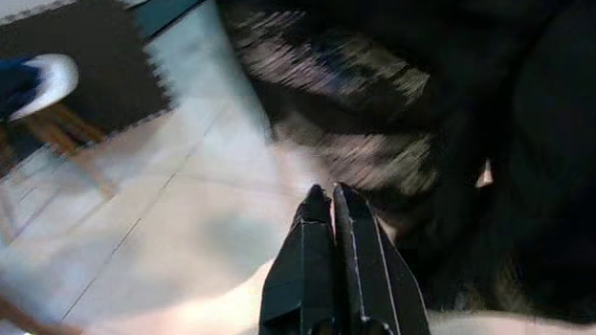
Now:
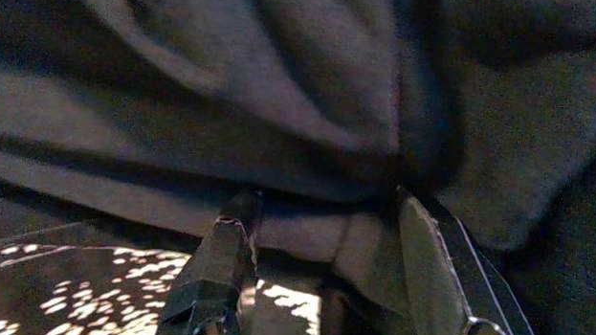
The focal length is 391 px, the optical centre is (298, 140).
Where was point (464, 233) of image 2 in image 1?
on the gripper
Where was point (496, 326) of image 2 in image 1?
on the gripper
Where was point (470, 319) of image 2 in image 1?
on the gripper
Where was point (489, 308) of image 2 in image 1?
on the gripper
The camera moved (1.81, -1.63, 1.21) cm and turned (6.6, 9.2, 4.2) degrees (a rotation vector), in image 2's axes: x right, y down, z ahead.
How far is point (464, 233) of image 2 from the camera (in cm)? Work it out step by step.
In image 1: it moves with the camera, so can't triangulate
Depth by eye ~ 8.1 cm
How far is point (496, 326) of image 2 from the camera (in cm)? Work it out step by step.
In image 1: it moves with the camera, so can't triangulate
Depth by eye ~ 6.2 cm
